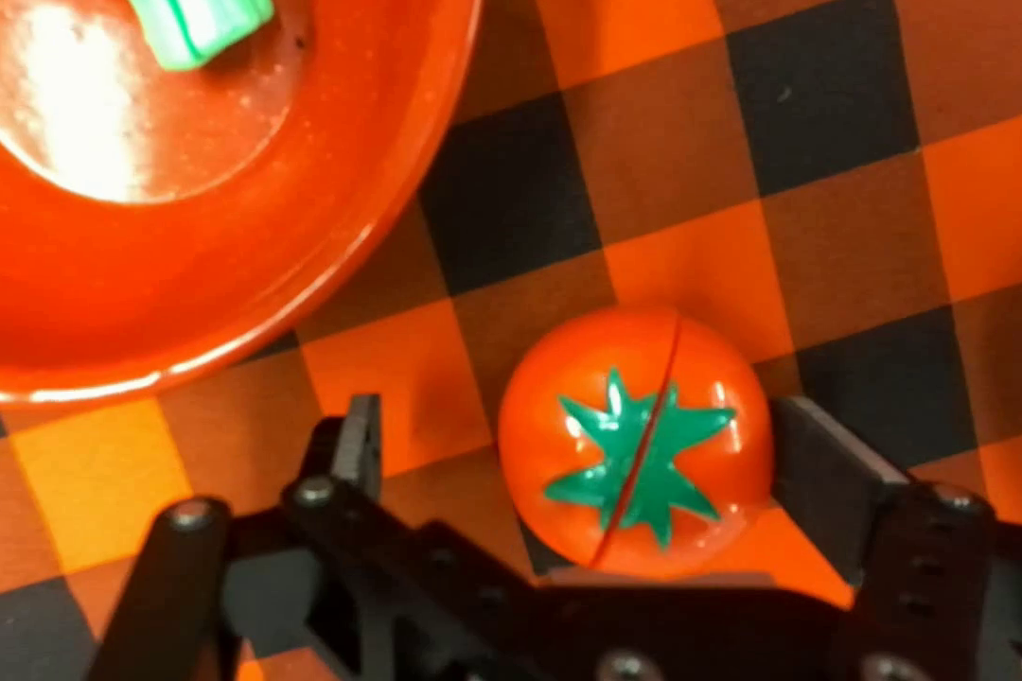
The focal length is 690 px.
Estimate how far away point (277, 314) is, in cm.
12.3
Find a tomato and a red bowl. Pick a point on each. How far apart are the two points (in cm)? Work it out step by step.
Tomato: pixel (637, 441), depth: about 14.8 cm
Red bowl: pixel (107, 211), depth: about 17.1 cm
Offset in the image plane: about 13.5 cm
Depth offset = 17.1 - 14.8 = 2.3 cm
Distance = sqrt(offset in the image plane^2 + depth offset^2) = sqrt(13.5^2 + 2.3^2) = 13.7 cm
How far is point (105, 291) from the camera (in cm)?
15.3
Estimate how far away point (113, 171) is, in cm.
17.2
